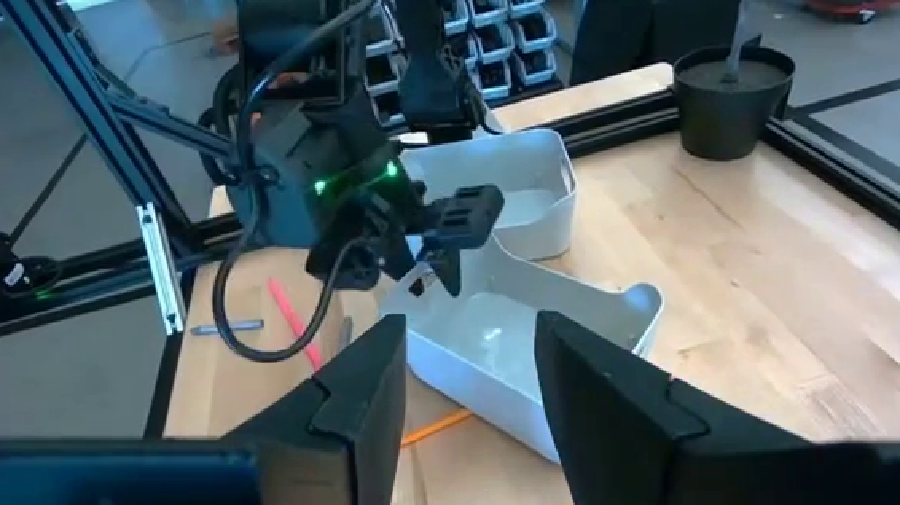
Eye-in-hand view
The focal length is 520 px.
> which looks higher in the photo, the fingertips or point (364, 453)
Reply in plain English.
In the photo, the fingertips appear higher than point (364, 453).
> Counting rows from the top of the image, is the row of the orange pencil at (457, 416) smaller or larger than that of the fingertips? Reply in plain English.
The row number is larger for the orange pencil at (457, 416).
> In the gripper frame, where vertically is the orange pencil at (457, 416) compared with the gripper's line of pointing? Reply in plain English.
Just 230 mm down.
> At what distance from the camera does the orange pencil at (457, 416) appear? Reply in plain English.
431 mm, roughly.
